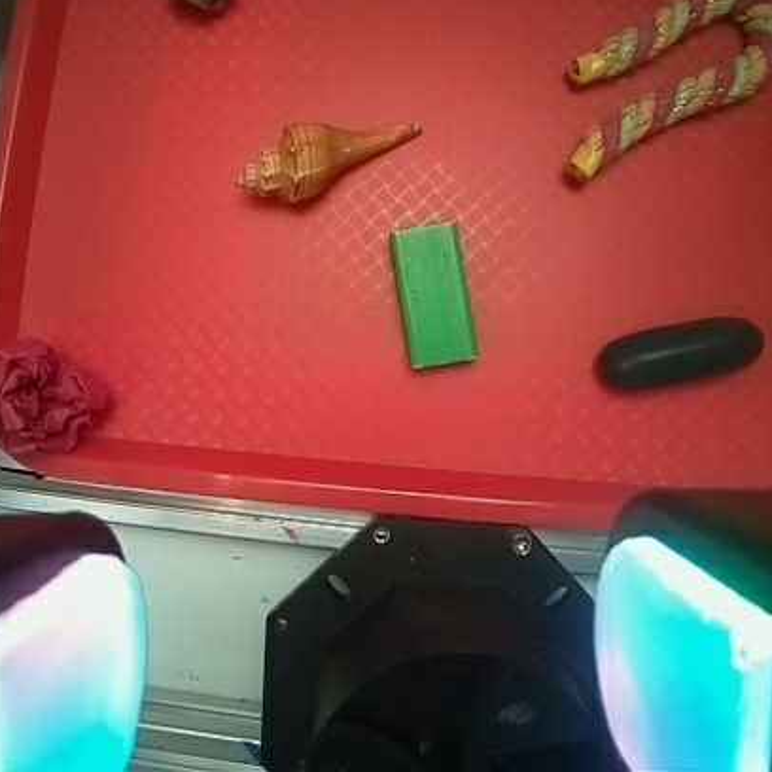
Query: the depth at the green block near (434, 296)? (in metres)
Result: 0.274
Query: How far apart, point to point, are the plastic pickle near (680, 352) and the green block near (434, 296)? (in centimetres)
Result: 10.9
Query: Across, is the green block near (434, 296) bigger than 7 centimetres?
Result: no
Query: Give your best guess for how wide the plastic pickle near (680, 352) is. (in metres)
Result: 0.026
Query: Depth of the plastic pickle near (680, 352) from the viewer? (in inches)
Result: 10.4
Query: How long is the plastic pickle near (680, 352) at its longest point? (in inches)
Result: 2.9
